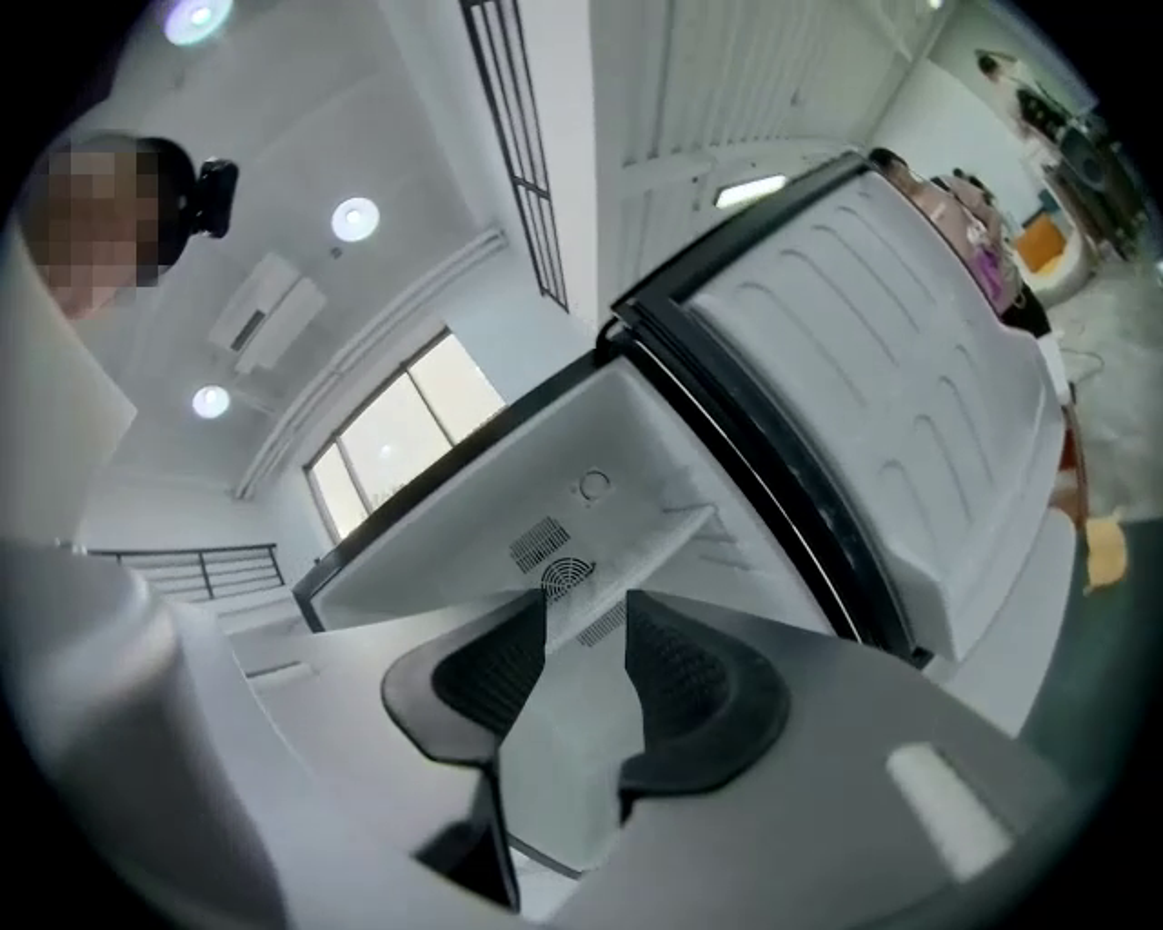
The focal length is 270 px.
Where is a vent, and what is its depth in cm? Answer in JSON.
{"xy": [547, 538], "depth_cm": 39.5}
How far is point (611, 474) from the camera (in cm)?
41.2
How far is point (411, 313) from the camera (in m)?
3.260
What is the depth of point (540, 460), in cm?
29.7
